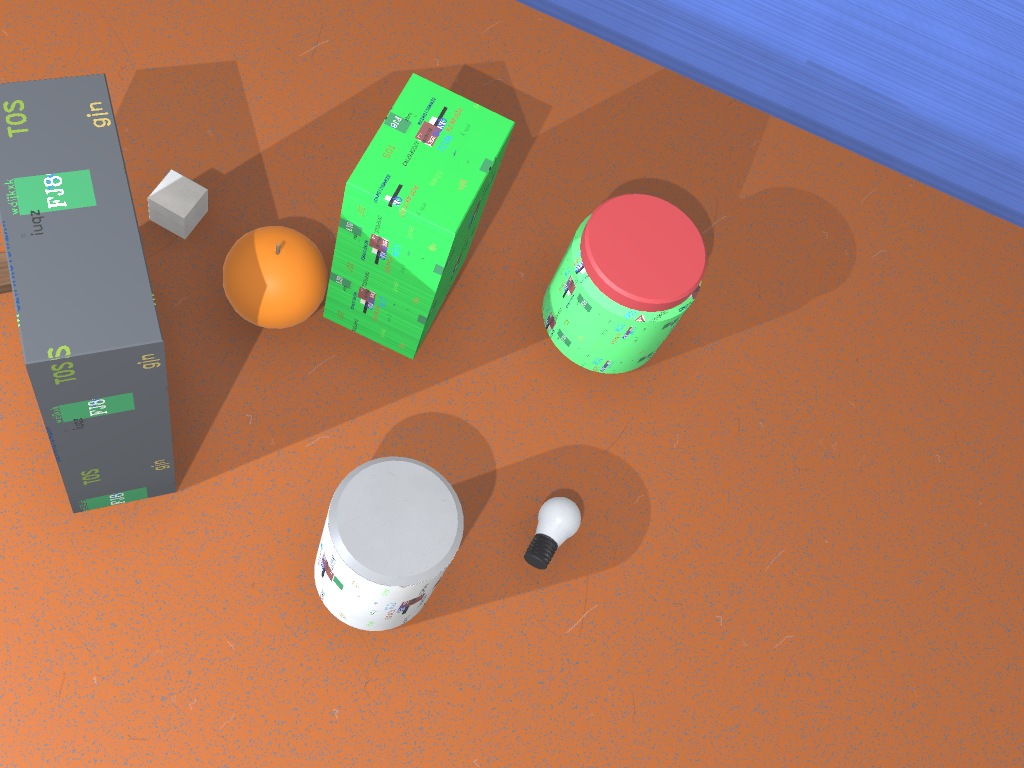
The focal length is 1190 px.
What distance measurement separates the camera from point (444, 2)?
94.7cm

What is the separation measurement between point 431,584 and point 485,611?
9.9 cm

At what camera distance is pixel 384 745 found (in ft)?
2.289

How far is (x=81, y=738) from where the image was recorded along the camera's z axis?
663 millimetres

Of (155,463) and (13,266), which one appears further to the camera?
(155,463)

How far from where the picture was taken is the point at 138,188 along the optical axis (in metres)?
0.816

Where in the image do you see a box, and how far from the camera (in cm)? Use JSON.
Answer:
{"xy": [84, 291], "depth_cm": 55.0}

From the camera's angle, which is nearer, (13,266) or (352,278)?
(13,266)

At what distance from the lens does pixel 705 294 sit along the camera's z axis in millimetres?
885

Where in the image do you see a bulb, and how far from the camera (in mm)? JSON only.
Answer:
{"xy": [552, 530], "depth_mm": 753}

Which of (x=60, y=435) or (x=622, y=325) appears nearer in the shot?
(x=60, y=435)

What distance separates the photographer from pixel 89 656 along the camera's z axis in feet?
2.238

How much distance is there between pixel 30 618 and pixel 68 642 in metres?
0.026

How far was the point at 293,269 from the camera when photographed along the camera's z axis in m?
0.749

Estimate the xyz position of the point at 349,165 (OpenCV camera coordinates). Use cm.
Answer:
(-11.8, -15.9, 86.2)

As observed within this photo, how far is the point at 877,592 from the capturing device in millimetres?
812

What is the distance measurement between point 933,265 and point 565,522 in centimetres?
40.1

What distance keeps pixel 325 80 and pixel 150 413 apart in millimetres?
368

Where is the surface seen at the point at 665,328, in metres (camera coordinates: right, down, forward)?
(0.101, -0.037, 0.783)
